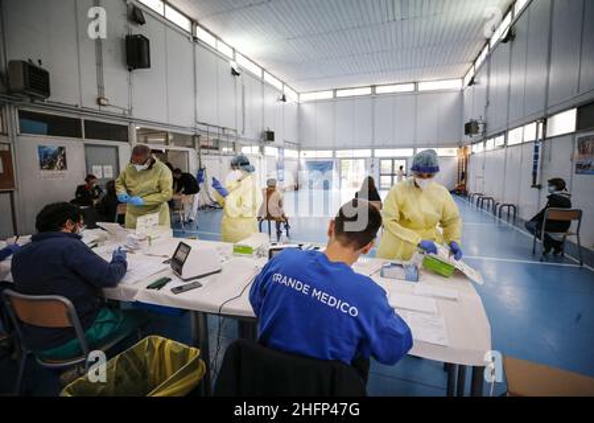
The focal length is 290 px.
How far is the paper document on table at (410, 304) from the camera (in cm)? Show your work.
Opposite edges: (388, 298), (436, 307)
Real size ≈ 26.6 cm
Size in the image = sqrt((436 - 388)^2 + (307 - 298)^2) = 49 px
Distance from the camera = focal length * real size / size in the image = 290 * 26.6 / 49 = 157.4 cm
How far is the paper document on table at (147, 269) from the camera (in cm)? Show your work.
Opposite edges: (121, 282), (167, 265)
Real size ≈ 35.3 cm
Size in the image = sqrt((167 - 121)^2 + (282 - 265)^2) = 49 px
Distance from the camera = focal length * real size / size in the image = 290 * 35.3 / 49 = 208.9 cm
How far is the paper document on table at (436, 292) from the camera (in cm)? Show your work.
Opposite edges: (414, 288), (458, 295)
Real size ≈ 26.3 cm
Size in the image = sqrt((458 - 414)^2 + (295 - 288)^2) = 45 px
Distance from the camera = focal length * real size / size in the image = 290 * 26.3 / 45 = 169.5 cm
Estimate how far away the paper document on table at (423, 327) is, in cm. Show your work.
Opposite edges: (397, 312), (444, 319)
Real size ≈ 22.2 cm
Size in the image = sqrt((444 - 397)^2 + (319 - 312)^2) = 48 px
Distance from the camera = focal length * real size / size in the image = 290 * 22.2 / 48 = 134.1 cm
